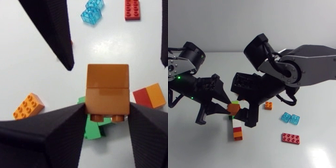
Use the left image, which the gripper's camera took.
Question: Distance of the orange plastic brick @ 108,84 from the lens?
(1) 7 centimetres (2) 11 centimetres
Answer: 2

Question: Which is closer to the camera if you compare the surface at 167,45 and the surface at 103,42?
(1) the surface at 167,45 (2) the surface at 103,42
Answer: 1

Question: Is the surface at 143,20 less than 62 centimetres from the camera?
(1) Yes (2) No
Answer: 1

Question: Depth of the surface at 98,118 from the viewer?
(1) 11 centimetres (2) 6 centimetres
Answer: 1

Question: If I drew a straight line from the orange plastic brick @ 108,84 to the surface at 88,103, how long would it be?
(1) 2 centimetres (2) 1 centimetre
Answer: 1

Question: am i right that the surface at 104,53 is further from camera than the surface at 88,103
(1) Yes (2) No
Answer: 1

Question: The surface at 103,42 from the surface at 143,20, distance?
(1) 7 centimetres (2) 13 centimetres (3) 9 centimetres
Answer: 3

